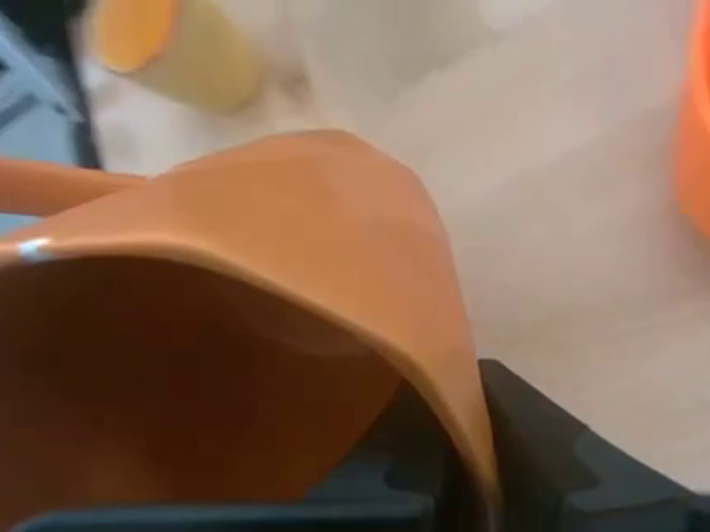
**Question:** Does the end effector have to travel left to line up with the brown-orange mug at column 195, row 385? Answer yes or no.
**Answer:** yes

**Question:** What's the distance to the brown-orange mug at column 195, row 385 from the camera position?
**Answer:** 13.6 cm

